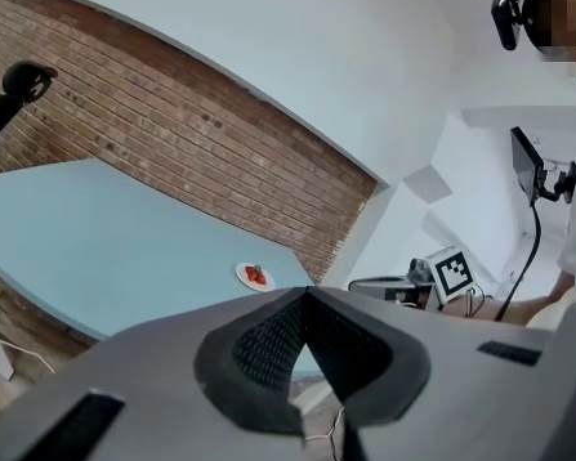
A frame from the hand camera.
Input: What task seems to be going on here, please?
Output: Possibly picking up the small red items
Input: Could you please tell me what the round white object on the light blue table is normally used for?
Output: Holding or serving food
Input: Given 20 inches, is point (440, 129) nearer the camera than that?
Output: nope
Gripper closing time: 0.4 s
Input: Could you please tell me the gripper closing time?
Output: 0.4 s
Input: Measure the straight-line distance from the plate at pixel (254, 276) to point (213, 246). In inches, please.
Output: 8.3 inches
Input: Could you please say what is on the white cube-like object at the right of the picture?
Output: It is a black and white square marker pattern.
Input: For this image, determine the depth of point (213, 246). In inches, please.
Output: 29.3 inches
